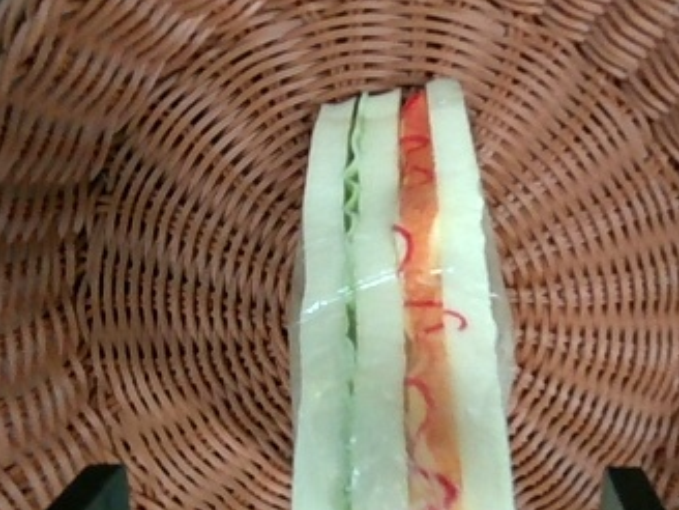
**Question:** Measure the straight-line distance from the sandwich at (396, 376) to the point at (172, 280). Roughly is fine.
**Answer:** 5 inches.

**Question:** Need depth of the sandwich at (396, 376) from the camera. Roughly is fine.
**Answer:** 8 inches.

**Question:** Order the point at (305, 320) and the point at (3, 251) by distance to the camera: which is closest?
**Answer:** The point at (305, 320).

**Question:** Which object has the greater depth, the point at (239, 222) or the point at (15, 7)?
**Answer:** The point at (239, 222).

